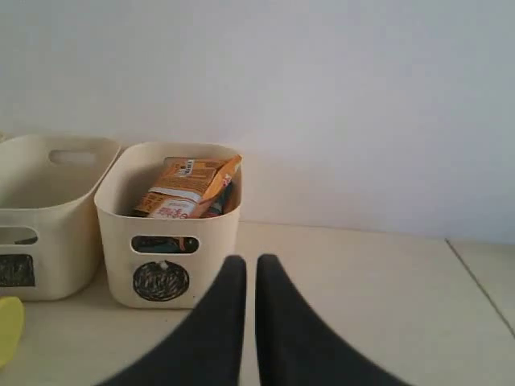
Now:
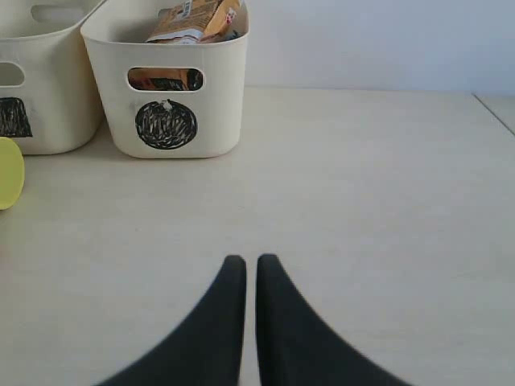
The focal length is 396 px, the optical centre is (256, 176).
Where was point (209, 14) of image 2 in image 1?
[208, 181]
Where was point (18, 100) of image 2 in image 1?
[29, 256]
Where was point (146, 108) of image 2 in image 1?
[144, 267]
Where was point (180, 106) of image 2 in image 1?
[175, 266]
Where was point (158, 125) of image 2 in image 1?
[153, 281]
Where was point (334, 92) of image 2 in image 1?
[318, 233]
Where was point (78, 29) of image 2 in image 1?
[92, 197]
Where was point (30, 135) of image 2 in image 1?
[33, 285]
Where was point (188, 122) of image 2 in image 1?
[181, 279]
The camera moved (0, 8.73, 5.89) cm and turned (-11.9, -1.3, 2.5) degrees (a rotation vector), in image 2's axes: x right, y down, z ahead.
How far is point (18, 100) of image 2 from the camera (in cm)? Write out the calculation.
Match in image 1: (29, 256)
Lens distortion: small
Without the rotation = (29, 256) rotated by (11.9, 1.3, -2.5) degrees = (47, 181)
Parallax in y = 181 - 100 = 81 px
Pixels from centre = 181 - 176 = 5 px
Depth = (focal length × move down - pixels from centre × move ahead) / parallax = (396 × 8.73 - 5 × 5.89) / 81 = (3457.08 - 29.45) / 81 = 3427.63 / 81 = 42.3 cm
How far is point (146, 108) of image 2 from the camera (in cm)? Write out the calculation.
Match in image 1: (144, 267)
Lens distortion: small
Without the rotation = (144, 267) rotated by (11.9, 1.3, -2.5) degrees = (159, 187)
Parallax in y = 187 - 108 = 79 px
Pixels from centre = 187 - 176 = 11 px
Depth = (focal length × move down - pixels from centre × move ahead) / parallax = (396 × 8.73 - 11 × 5.89) / 79 = (3457.08 - 64.79) / 79 = 3392.29 / 79 = 42.9 cm
